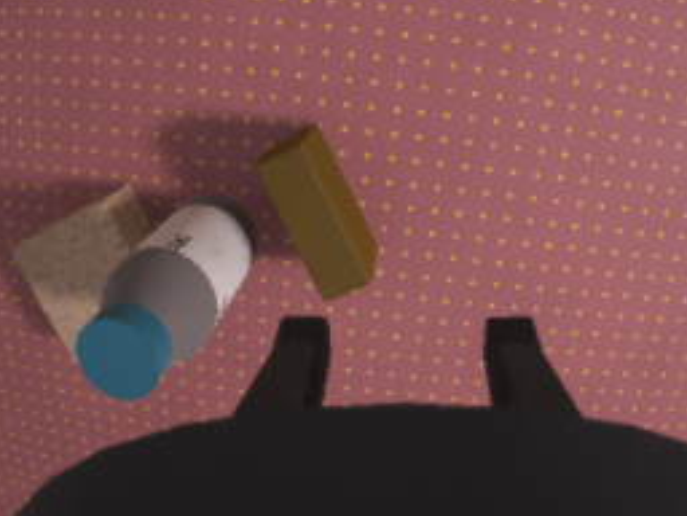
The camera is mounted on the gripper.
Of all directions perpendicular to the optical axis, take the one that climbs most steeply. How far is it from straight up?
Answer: 67°
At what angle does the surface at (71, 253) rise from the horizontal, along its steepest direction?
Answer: 0°
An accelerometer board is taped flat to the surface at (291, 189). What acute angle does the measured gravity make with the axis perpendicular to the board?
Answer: 0°
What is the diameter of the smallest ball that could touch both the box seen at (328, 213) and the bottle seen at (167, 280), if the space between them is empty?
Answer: 0.027 m
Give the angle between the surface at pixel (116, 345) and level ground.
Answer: 0°
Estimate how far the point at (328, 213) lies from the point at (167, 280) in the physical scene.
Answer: 0.066 m
